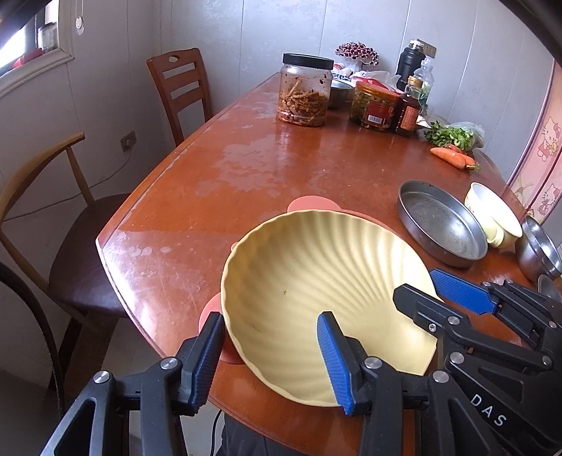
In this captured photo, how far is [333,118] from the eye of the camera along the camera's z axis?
1.586 feet

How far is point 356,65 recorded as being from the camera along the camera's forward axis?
86.4 centimetres

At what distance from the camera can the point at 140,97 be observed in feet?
3.103

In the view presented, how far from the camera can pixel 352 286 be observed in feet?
0.504

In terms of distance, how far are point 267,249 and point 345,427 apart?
0.424 ft

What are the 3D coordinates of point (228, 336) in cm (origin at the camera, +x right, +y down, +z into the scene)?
(-2.8, 5.8, 11.5)

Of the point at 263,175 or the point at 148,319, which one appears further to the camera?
the point at 263,175

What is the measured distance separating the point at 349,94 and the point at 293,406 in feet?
1.997

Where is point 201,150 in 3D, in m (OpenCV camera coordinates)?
(-0.114, -0.117, 0.323)

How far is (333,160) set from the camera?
13.02 inches

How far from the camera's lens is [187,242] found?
0.650 ft

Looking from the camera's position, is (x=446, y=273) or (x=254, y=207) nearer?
(x=446, y=273)

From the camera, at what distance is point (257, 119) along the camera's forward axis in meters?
0.424

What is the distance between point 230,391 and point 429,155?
21.45 inches

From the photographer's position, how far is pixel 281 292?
5.62 inches

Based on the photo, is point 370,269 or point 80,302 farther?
point 80,302

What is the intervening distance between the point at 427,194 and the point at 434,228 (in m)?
0.064

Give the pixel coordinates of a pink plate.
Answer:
(308, 203)

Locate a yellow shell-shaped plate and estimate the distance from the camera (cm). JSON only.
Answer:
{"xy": [313, 276], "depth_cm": 15.4}
